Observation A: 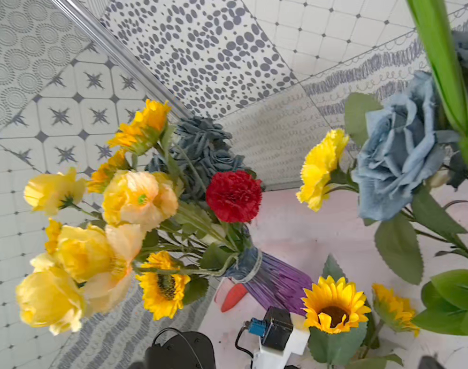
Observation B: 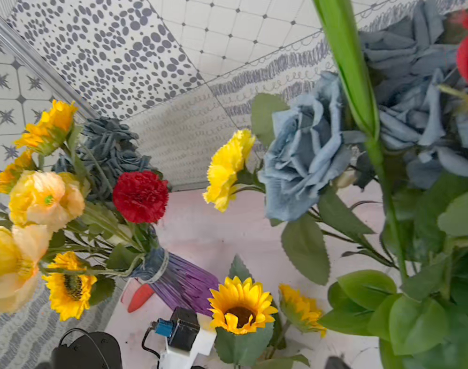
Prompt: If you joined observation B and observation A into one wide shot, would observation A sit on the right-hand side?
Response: no

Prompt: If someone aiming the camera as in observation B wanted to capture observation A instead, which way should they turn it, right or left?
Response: left

